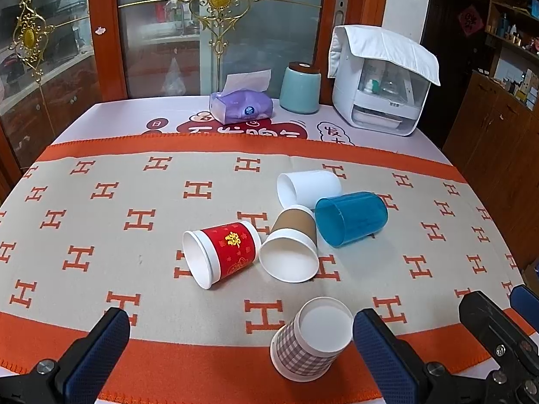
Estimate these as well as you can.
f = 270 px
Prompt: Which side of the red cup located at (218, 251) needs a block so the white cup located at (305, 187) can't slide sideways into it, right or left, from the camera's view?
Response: right

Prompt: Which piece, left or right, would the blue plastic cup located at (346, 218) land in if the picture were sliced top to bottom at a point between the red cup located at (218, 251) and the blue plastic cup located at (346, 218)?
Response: right

